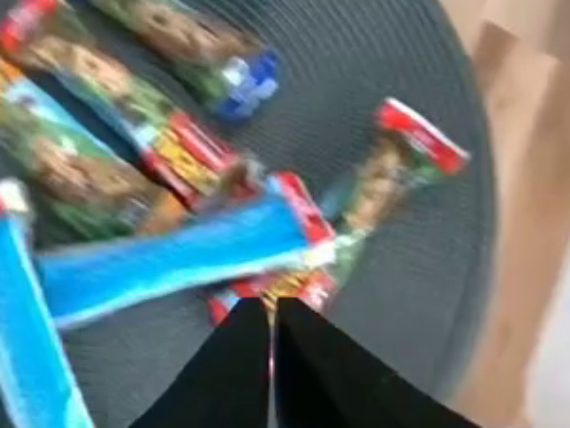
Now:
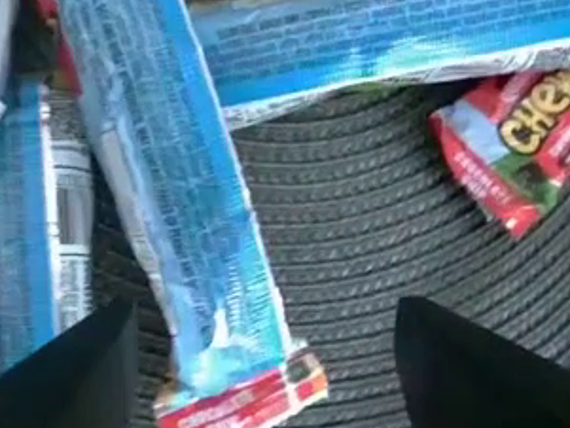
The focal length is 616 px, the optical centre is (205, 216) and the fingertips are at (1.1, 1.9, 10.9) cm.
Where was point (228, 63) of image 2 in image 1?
[67, 289]
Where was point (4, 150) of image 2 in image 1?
out of view
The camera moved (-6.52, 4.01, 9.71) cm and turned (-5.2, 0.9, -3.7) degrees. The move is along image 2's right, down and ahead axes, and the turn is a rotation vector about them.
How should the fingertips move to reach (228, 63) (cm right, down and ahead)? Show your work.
Same point in image 1: (67, 289)
Lens distortion: small
With the camera's turn undone = (67, 289) rotated by (5.2, -0.9, 3.7) degrees = (55, 224)
Parallax in x = 55 - 228 = -173 px
Pixels from centre = 55 - 205 = -150 px
Depth = (focal length × move right - pixels from centre × move ahead) / parallax = (616 × (-6.52) - (-150) × 9.71) / (-173) = (-4016.32 - (-1456.5)) / (-173) = -2559.82 / (-173) = 14.8 cm
Right of the camera = (x - centre x) × depth / focal length = (228 - 205) × 14.8 / 616 = 0.6 cm
Down from the camera = (y - centre y) × depth / focal length = (63 - 216) × 14.8 / 616 = -3.7 cm
Offset = (right, down, depth) - fingertips = (0.6, -3.7, 14.8) - (1.1, 1.9, 10.9) = (-0.5, -5.6, 3.9) cm
Between the fingers? no
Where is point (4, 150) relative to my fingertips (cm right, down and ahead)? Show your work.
Same point in image 1: out of view, so can't triangulate
Estimated depth ≈ 13.4 cm
Right of the camera = (x - centre x) × depth / focal length = (4 - 205) × 13.4 / 616 = -4.4 cm
Down from the camera = (y - centre y) × depth / focal length = (150 - 216) × 13.4 / 616 = -1.4 cm
Offset = (right, down, depth) - fingertips = (-4.4, -1.4, 13.4) - (1.1, 1.9, 10.9) = (-5.5, -3.3, 2.5) cm
Between the fingers? no
